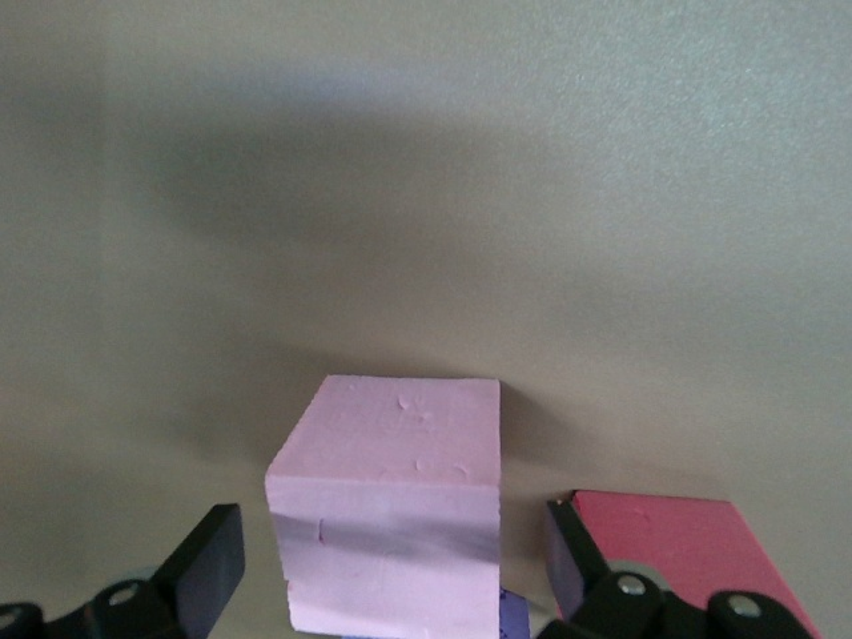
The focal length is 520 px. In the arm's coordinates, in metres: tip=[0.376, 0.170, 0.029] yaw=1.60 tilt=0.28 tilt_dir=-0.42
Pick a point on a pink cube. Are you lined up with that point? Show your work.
Pink cube: pixel (390, 499)
Going straight down, the gripper lands at: (395, 509)
Error right in the image ≈ 0.004 m
Error up in the image ≈ 0.023 m
Image right, in the arm's axes = (cos(yaw), sin(yaw)) = (cos(1.60), sin(1.60)) = (-0.029, 1.000)
Image up, in the arm's axes = (-sin(yaw), cos(yaw)) = (-1.000, -0.029)
Move = error right × image right + error up × image up = 0.004 × (-0.029, 1.000) + 0.023 × (-1.000, -0.029) = (-0.023, 0.003) m
New position = tip + move = (0.376, 0.170) + (-0.023, 0.003) = (0.353, 0.173) m
Distance to move = √((-0.023)² + 0.003²) = 0.023 m
Lined up (within 0.02 m)? 0.023 ≥ 0.02, so no
